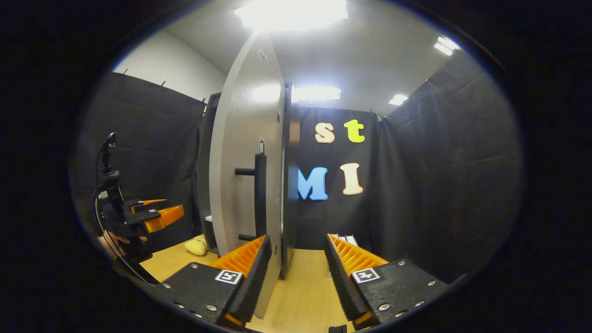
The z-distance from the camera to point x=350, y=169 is 110.8 cm.
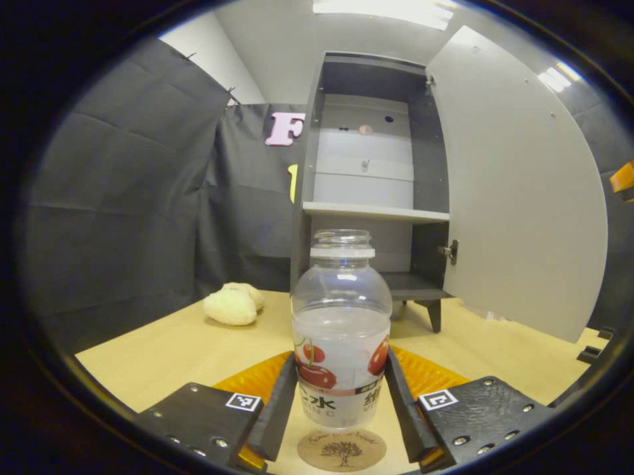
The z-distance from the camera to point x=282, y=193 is 123.0 cm.
